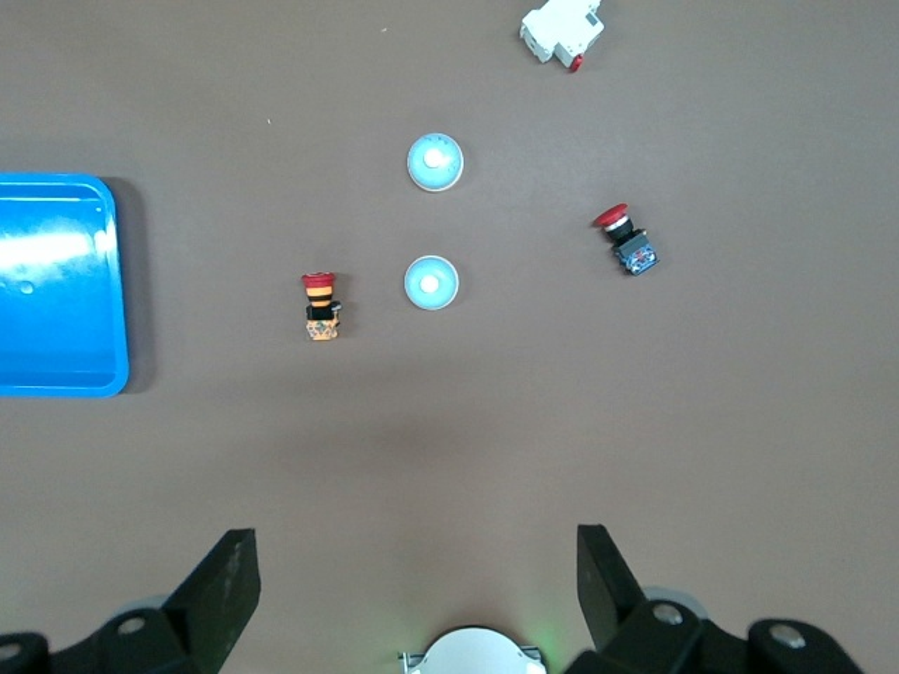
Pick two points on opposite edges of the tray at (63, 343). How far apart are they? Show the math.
True size ≈ 26.1 cm
Opposite edges: (64, 174), (64, 396)
Size in pixels = 396 - 174 = 222 px
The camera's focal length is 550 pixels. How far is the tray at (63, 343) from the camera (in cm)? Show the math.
Distance = focal length * true size / size in pixels = 550 * 26.1 / 222 = 64.7 cm
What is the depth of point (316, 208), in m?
0.642
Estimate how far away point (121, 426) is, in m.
0.694
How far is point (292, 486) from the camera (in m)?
0.699
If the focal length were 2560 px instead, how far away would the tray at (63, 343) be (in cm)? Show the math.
Distance = focal length * true size / size in pixels = 2560 * 26.1 / 222 = 301.0 cm
